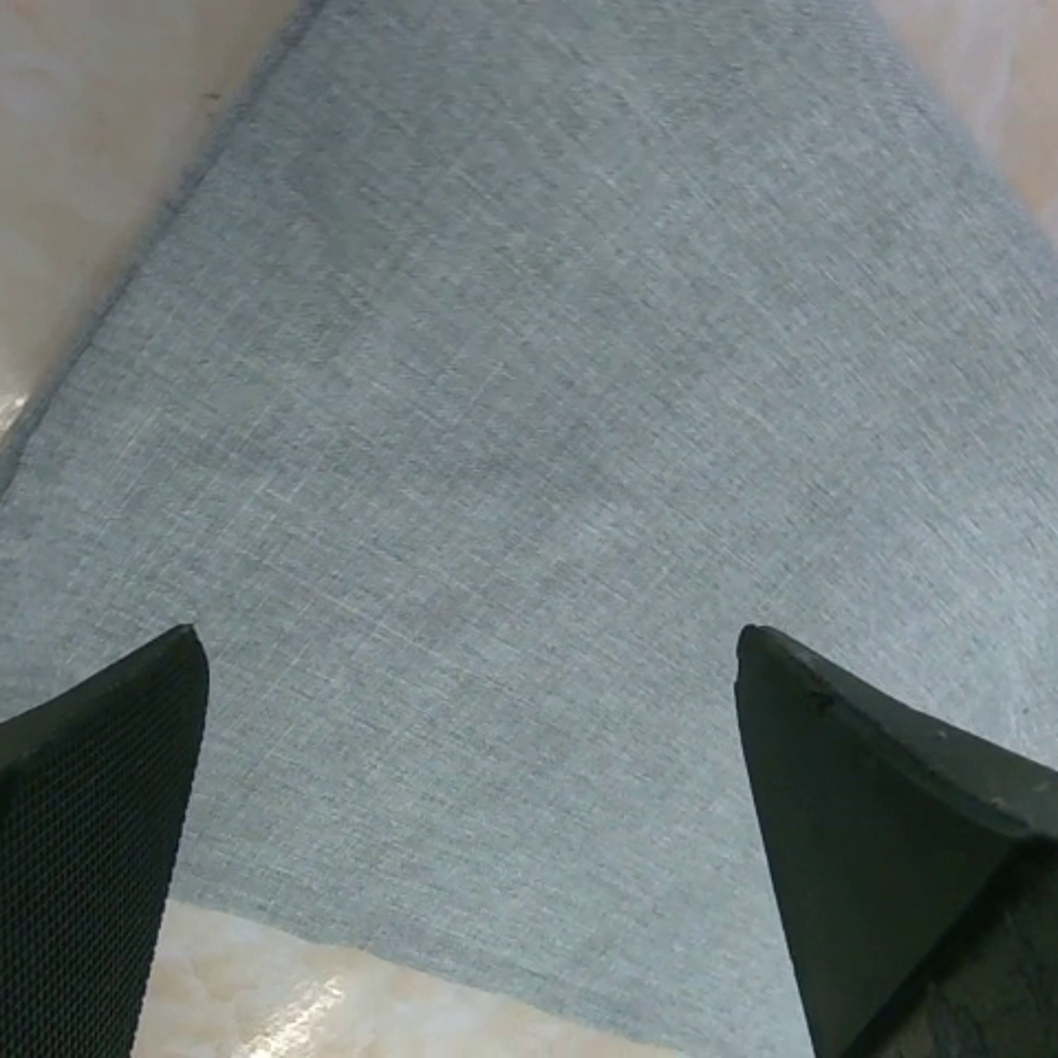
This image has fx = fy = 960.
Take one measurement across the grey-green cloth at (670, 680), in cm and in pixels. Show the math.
Actual size: about 26.3 cm
Endpoints: (514, 993), (950, 120)
Size in pixels = sqrt((950 - 514)^2 + (993 - 120)^2) = 976 px
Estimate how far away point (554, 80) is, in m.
0.180
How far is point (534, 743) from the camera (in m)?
0.250
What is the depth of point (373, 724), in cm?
23.2
